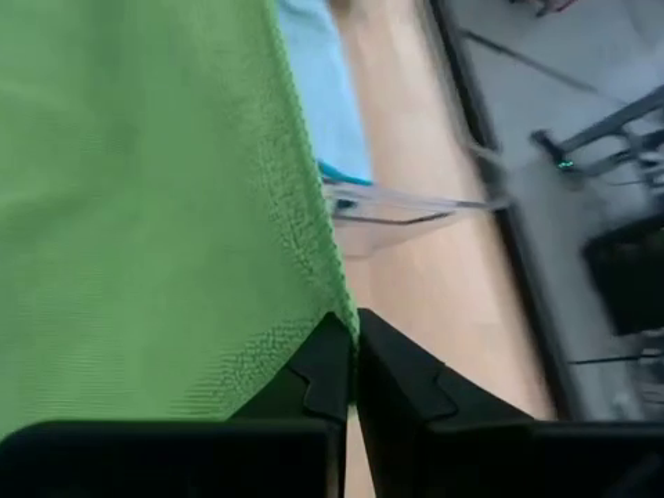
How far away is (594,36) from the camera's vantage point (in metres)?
3.552

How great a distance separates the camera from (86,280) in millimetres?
201

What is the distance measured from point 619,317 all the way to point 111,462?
8.163ft

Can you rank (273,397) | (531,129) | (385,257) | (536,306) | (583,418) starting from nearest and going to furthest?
(273,397), (385,257), (583,418), (536,306), (531,129)

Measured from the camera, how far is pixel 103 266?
0.206m

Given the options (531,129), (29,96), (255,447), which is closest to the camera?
(255,447)

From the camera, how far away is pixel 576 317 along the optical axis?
202.3 cm

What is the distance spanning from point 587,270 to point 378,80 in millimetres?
2194

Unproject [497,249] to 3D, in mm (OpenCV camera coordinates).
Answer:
(146, 1, 406)

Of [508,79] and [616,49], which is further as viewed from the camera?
[616,49]

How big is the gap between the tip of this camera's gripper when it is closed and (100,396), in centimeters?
13.8

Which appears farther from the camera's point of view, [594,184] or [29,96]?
[594,184]

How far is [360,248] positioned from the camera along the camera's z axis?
313 millimetres

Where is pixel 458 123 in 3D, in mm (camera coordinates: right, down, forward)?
(122, -122, 443)

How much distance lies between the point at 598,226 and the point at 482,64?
3.485 ft

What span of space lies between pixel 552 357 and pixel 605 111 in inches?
133.68

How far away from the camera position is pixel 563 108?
9.108ft

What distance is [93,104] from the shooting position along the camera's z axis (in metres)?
0.231

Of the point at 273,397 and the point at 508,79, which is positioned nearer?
the point at 273,397

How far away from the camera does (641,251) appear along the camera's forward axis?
2053 mm

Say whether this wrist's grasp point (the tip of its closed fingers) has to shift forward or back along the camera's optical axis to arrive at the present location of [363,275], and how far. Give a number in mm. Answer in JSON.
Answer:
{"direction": "forward", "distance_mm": 197}

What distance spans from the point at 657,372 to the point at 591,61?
2261mm

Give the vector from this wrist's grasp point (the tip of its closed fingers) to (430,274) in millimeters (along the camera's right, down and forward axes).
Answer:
(71, 0, 235)

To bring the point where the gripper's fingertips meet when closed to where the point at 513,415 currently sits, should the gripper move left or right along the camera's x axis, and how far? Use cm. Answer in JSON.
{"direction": "right", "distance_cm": 2.0}

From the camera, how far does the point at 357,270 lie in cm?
30.5

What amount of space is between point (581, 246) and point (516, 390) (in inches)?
87.30

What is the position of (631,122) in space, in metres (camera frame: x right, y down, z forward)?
(1.545, -0.655, 2.398)
